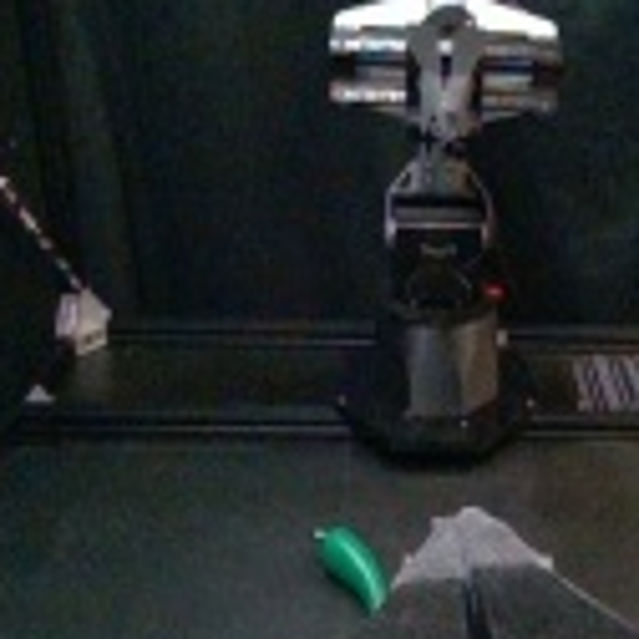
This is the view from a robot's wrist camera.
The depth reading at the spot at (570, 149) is 33.7 inches.
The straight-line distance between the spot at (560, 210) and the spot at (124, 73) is 19.6 inches.
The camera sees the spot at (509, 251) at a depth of 35.3 inches.
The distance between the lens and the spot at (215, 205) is 37.2 inches.
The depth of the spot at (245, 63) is 35.4 inches.
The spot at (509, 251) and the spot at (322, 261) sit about 8.6 inches from each other.
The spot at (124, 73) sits 36.4 inches from the camera.
